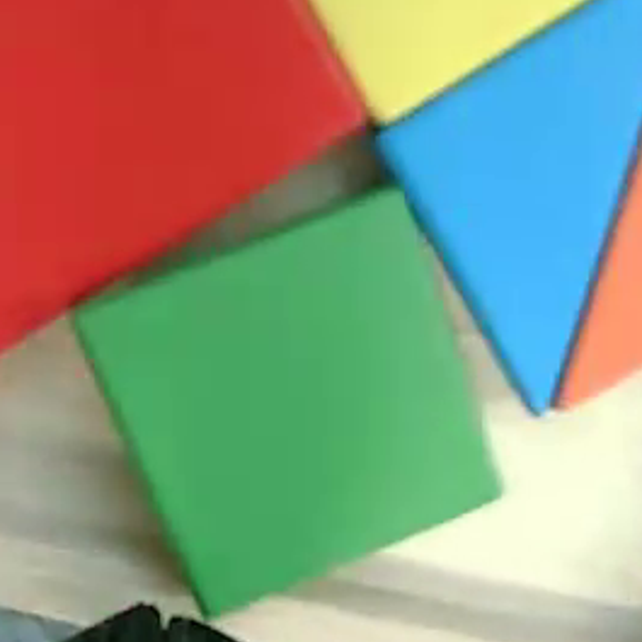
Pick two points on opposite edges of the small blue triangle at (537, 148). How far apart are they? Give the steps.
Real size ≈ 2.2 cm
Endpoints: (420, 109), (629, 179)
Size in the image = √((629 - 420)² + (179 - 109)²) = 220 px
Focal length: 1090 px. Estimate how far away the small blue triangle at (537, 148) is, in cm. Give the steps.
Depth = focal length · real size / size in the image = 1090 · 2.2 / 220 = 10.9 cm
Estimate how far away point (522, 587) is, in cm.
12.9
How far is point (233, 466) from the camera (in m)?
0.12
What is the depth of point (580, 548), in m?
0.13
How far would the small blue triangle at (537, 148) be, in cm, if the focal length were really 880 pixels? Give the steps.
Depth = focal length · real size / size in the image = 880 · 2.2 / 220 = 8.8 cm
